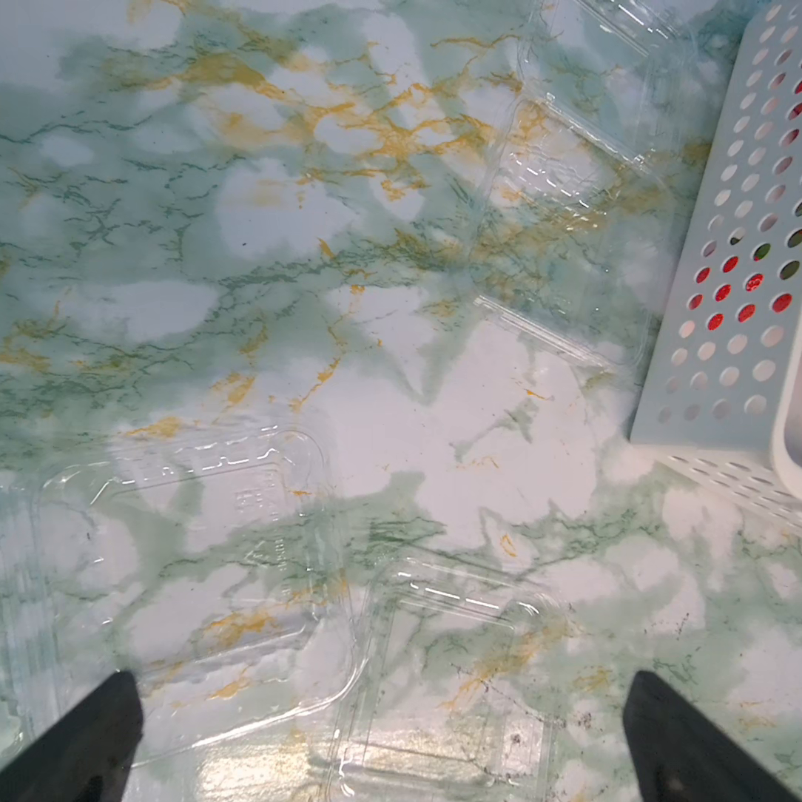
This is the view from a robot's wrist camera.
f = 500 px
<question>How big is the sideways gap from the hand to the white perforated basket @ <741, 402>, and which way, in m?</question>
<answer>0.155 metres right</answer>
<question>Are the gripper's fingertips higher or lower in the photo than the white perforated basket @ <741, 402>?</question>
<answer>lower</answer>
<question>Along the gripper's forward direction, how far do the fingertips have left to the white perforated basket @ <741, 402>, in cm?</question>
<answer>12.7 centimetres</answer>
